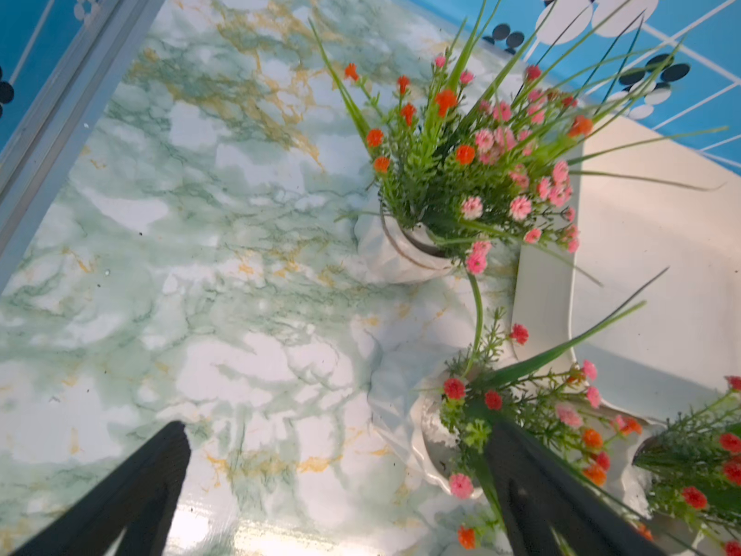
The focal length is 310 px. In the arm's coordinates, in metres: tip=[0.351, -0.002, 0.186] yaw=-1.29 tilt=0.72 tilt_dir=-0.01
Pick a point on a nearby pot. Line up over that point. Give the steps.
Nearby pot: at (426, 424)
Where the gripper would land: (281, 373)
Offset right in the image ≈ 0.087 m
Offset up in the image ≈ -0.024 m
Image right, in the arm's axes = (cos(yaw), sin(yaw)) = (cos(-1.29), sin(-1.29)) = (0.277, -0.961)
Image up, in the arm's axes = (-sin(yaw), cos(yaw)) = (0.961, 0.277)
Move = offset right × image right + offset up × image up = 0.087 × (0.277, -0.961) + (-0.024) × (0.961, 0.277) = (0.001, -0.090) m
Goal = tip + move = (0.351, -0.002) + (0.001, -0.090) = (0.352, -0.092) m
Length of the move = √(0.001² + (-0.090)²) = 0.090 m
Already lined up (within 0.02 m)? 0.090 ≥ 0.02, so no
